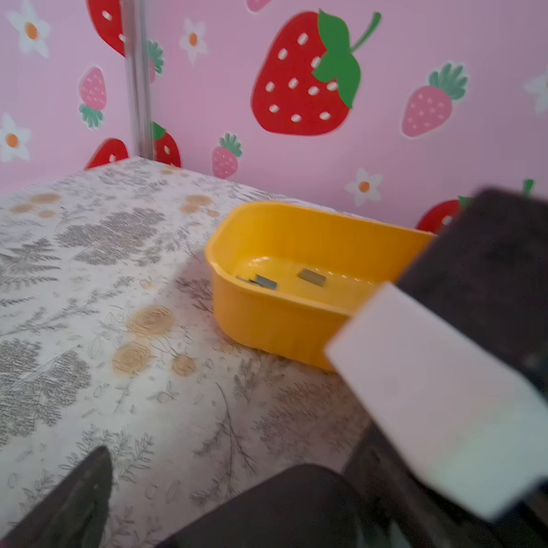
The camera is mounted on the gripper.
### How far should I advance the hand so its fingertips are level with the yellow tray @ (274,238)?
26.8 cm

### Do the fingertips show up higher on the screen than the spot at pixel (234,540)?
yes

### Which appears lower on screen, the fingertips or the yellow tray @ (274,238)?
the fingertips

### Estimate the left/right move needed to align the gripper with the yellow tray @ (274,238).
4.3 cm to the right

